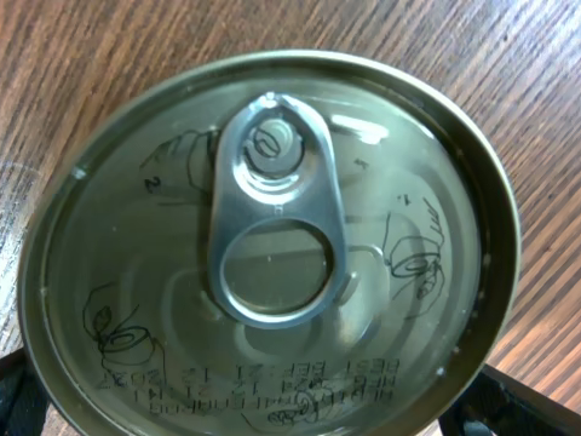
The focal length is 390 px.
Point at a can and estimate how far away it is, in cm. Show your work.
Pixel: (271, 259)
Edge pixels: (24, 242), (518, 242)
Size in the image = 518 - 24 = 494 px
Physical size ~ 8.5 cm
Distance = focal length * physical size / size in the image = 390 * 8.5 / 494 = 6.7 cm
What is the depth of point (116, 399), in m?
0.072
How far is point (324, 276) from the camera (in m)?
0.069
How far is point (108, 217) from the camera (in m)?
0.065
